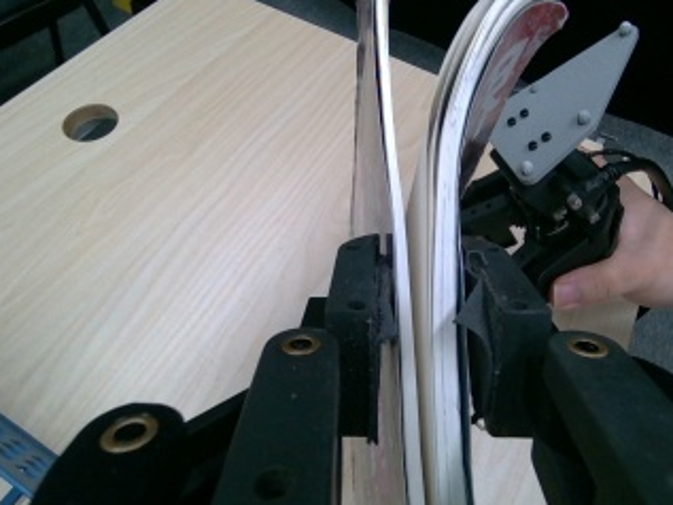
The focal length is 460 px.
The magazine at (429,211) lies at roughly 8.9 centimetres from the camera.
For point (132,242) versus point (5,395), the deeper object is point (132,242).
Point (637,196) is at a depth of 25.5 centimetres.
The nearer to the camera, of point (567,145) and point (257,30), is point (567,145).
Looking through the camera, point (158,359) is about 34.4 centimetres away.
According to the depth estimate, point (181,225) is 40.3 centimetres from the camera.
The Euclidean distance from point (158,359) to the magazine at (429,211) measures 30.5 centimetres.
